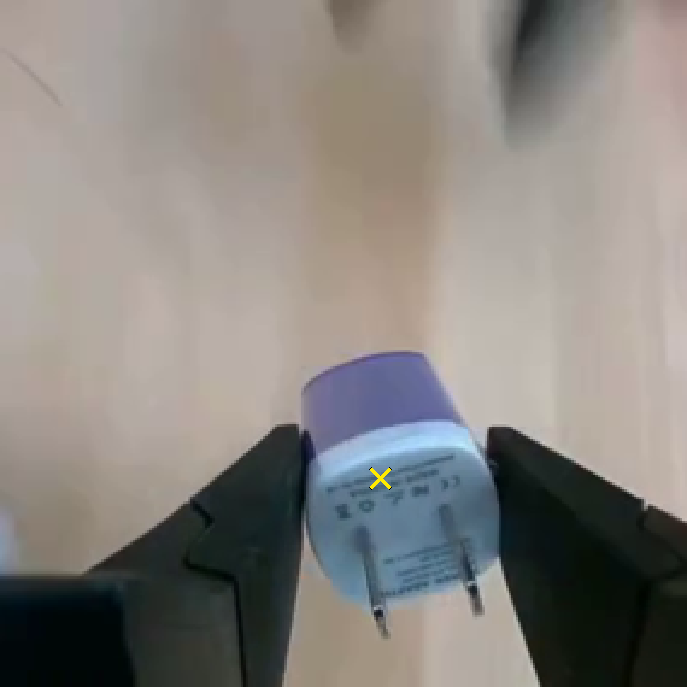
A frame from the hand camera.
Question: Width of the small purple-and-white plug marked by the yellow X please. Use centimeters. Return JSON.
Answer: {"answer_cm": 2.7}

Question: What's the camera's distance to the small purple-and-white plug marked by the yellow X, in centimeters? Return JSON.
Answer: {"answer_cm": 8.8}

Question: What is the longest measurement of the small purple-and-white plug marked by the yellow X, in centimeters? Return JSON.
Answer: {"answer_cm": 4.1}

